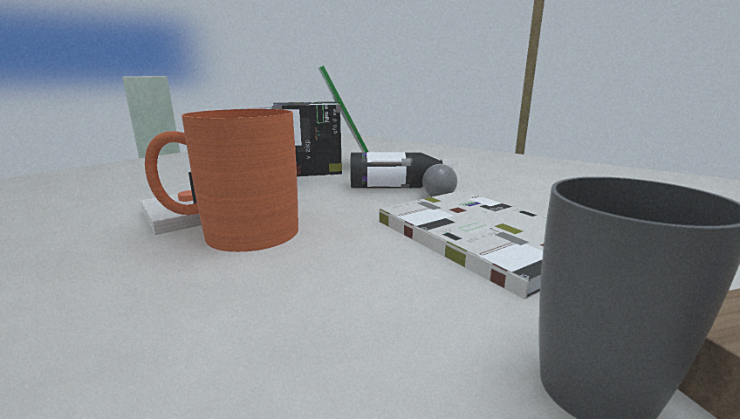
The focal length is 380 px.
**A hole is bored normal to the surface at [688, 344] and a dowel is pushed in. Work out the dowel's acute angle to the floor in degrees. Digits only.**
5

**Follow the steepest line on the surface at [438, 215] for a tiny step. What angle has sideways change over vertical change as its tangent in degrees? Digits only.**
90

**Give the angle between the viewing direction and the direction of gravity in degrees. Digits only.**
71

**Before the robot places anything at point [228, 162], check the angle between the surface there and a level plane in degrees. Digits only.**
89

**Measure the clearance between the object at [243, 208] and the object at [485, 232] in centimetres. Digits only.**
8.3

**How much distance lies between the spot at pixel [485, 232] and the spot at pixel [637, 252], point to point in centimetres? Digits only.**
20.1

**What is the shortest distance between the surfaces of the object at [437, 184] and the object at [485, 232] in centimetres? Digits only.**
0.7

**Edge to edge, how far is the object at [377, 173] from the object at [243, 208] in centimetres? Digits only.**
11.7

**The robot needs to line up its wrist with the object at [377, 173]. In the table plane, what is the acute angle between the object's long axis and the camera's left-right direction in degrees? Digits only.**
0

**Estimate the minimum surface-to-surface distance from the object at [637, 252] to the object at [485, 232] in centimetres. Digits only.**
5.1

